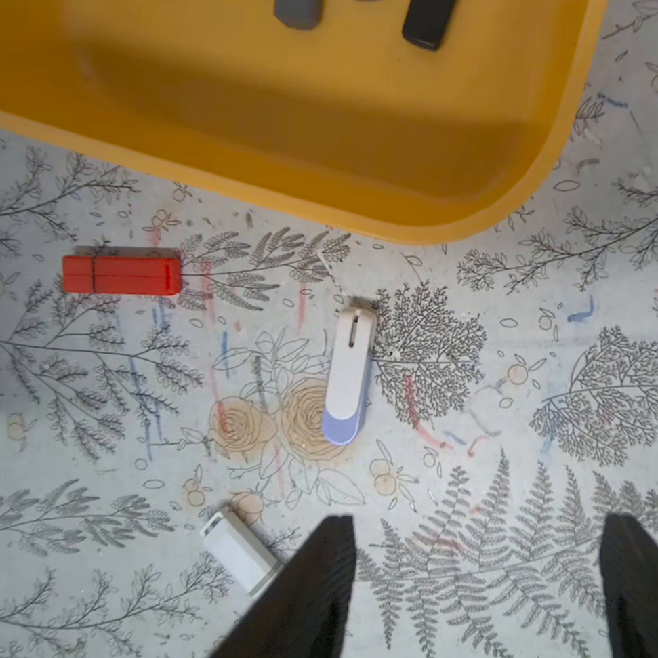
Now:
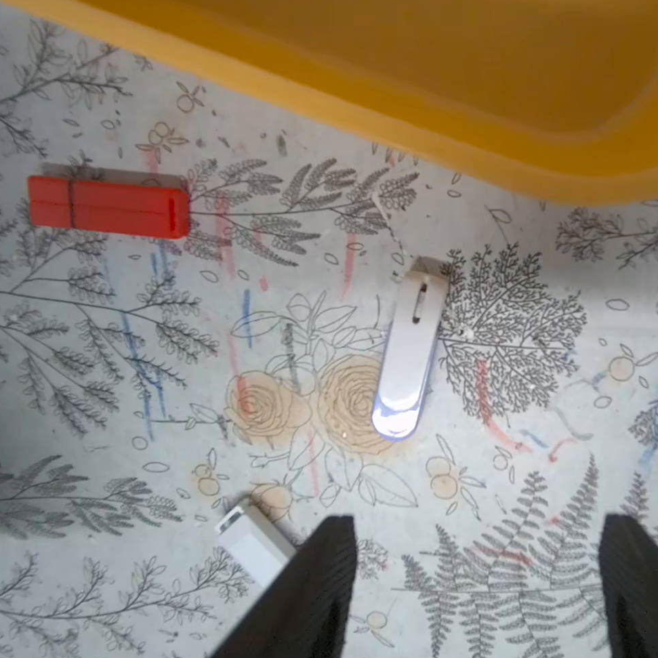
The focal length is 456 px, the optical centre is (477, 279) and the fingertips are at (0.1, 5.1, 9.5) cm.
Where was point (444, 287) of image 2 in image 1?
[373, 318]
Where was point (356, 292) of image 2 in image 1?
[308, 327]
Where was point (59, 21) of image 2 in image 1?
[90, 153]
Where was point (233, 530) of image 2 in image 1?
[215, 535]
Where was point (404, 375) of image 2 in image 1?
[345, 391]
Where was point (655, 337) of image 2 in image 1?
[541, 347]
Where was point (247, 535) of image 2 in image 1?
[228, 539]
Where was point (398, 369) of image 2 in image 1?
[340, 387]
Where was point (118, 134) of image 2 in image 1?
[129, 221]
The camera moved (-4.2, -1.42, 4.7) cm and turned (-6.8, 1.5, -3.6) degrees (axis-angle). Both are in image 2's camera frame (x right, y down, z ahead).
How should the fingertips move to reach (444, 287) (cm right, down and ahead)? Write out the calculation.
Match in image 1: (373, 318)
Lens distortion: small
With the camera's turn undone = (373, 318) rotated by (6.8, -1.5, 3.6) degrees = (360, 257)
Disparity in x = 360 - 444 = -84 px
Pixels from centre = 360 - 477 = -117 px
Depth = (focal length · move right - pixels from centre · move ahead) / disparity = (456 · (-4.2) - (-117) · 4.7) / (-84) = (-1915.2 - (-549.9)) / (-84) = -1365.3 / (-84) = 16.3 cm
Right of the camera = (x - centre x) · depth / focal length = (444 - 477) · 16.3 / 456 = -1.2 cm
Down from the camera = (y - centre y) · depth / focal length = (287 - 279) · 16.3 / 456 = 0.3 cm
Offset = (right, down, depth) - fingertips = (-1.2, 0.3, 16.3) - (0.1, 5.1, 9.5) = (-1.3, -4.8, 6.8) cm
Between the fingers? no
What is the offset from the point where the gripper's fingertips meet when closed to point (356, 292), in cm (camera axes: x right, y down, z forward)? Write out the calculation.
Match in image 1: (308, 327)
Lens distortion: small
With the camera's turn undone = (308, 327) rotated by (6.8, -1.5, 3.6) degrees = (294, 262)
Disparity in x = 294 - 356 = -62 px
Pixels from centre = 294 - 477 = -183 px
Depth = (focal length · move right - pixels from centre · move ahead) / disparity = (456 · (-4.2) - (-183) · 4.7) / (-62) = (-1915.2 - (-860.1)) / (-62) = -1055.1 / (-62) = 17.0 cm
Right of the camera = (x - centre x) · depth / focal length = (356 - 477) · 17.0 / 456 = -4.5 cm
Down from the camera = (y - centre y) · depth / focal length = (292 - 279) · 17.0 / 456 = 0.5 cm
Offset = (right, down, depth) - fingertips = (-4.5, 0.5, 17.0) - (0.1, 5.1, 9.5) = (-4.6, -4.6, 7.5) cm
Between the fingers? no
